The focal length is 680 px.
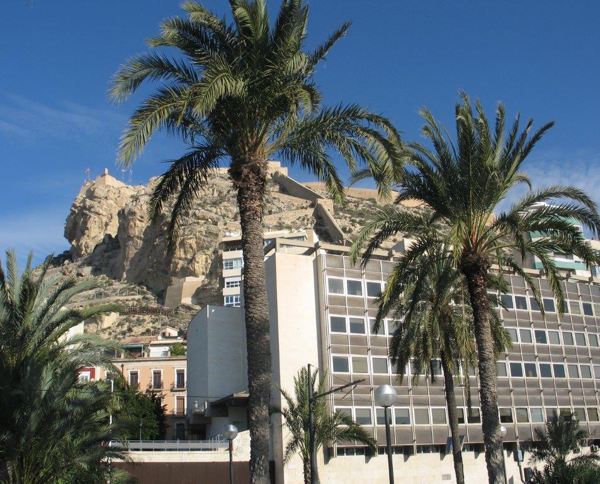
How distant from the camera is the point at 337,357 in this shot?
39.2 meters

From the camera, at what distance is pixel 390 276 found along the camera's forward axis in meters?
18.2

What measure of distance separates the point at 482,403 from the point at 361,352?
22.9 m

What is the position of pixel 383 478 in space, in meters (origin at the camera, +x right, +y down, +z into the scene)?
(4.74, 13.33, 38.38)

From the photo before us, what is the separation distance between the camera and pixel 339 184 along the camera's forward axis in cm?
1720

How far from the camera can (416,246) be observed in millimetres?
18391

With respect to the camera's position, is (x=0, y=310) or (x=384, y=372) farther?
(x=384, y=372)

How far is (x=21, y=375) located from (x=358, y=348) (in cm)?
2587

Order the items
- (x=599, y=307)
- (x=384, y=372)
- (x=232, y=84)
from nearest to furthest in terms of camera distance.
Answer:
(x=232, y=84), (x=384, y=372), (x=599, y=307)

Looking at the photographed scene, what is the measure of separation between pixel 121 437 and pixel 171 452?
1825 cm

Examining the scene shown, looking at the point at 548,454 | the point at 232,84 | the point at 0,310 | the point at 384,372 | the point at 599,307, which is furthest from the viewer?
the point at 599,307

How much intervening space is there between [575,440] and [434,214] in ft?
66.3

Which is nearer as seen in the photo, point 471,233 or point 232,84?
point 232,84

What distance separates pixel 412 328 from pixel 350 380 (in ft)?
42.8

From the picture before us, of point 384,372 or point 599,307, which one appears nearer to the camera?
point 384,372

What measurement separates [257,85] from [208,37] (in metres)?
1.85

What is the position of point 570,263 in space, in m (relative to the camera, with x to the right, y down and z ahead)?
(31.37, 2.52, 78.62)

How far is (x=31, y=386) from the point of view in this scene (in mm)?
15312

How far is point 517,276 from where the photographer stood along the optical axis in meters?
46.0

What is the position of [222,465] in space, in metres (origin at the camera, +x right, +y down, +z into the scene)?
(-4.06, 11.70, 35.56)

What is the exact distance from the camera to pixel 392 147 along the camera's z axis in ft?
51.1

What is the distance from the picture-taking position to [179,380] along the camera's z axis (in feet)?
194

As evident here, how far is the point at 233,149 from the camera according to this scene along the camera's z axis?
15.4 meters
